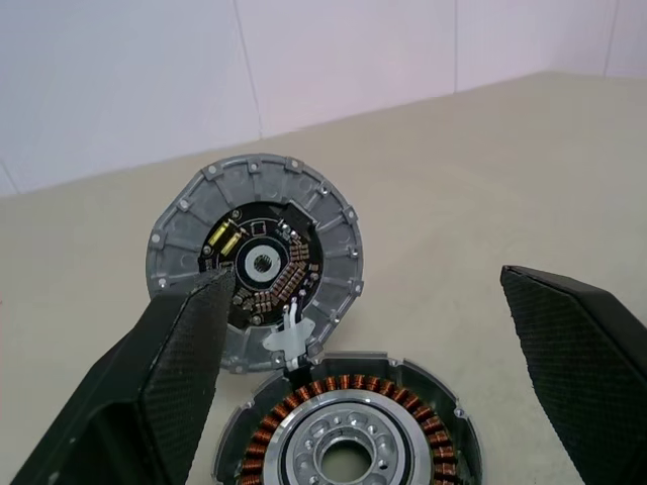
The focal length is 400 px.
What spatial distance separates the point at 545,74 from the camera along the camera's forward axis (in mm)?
843

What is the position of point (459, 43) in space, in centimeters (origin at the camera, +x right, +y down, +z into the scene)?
(26.1, -38.7, 75.7)

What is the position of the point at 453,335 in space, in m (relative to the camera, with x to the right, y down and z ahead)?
(0.072, 0.050, 0.221)

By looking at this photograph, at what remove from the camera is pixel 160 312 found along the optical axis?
0.229 ft

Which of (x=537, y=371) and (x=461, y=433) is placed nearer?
(x=537, y=371)

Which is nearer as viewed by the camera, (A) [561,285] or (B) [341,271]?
(A) [561,285]

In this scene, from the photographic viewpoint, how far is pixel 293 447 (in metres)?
0.160

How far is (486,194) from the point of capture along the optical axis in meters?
0.378

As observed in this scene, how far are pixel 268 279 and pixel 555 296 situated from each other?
118 millimetres

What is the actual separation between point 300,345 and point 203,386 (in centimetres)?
9.8

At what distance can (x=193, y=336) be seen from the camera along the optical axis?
0.246 ft

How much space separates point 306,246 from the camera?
176 millimetres

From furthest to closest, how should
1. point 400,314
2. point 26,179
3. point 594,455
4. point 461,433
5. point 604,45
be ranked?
point 604,45
point 26,179
point 400,314
point 461,433
point 594,455

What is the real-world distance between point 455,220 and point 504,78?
2.081 ft

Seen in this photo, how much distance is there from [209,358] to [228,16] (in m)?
0.623

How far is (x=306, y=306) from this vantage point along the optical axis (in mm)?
180

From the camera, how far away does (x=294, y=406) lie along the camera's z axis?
0.170m

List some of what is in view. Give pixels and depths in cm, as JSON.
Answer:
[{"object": "lid", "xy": [256, 264], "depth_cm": 17.2}, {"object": "housing", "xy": [346, 438], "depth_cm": 16.2}]
